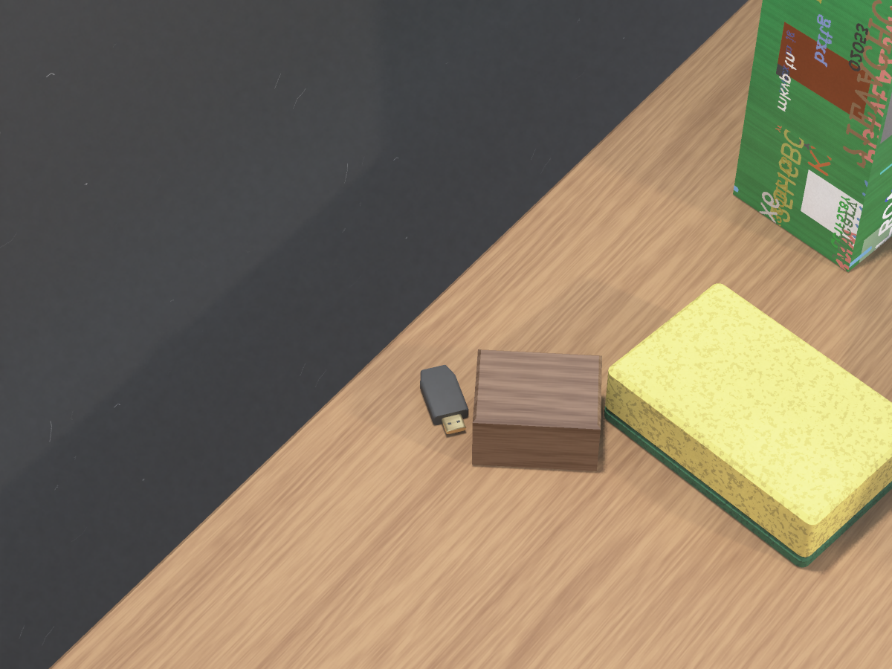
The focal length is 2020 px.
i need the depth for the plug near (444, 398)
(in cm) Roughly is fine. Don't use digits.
eighty-one centimetres
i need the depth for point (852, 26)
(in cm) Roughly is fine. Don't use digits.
seventy-seven centimetres
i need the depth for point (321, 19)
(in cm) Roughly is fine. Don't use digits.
eighty-eight centimetres
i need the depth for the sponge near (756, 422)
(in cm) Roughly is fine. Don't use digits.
seventy-seven centimetres
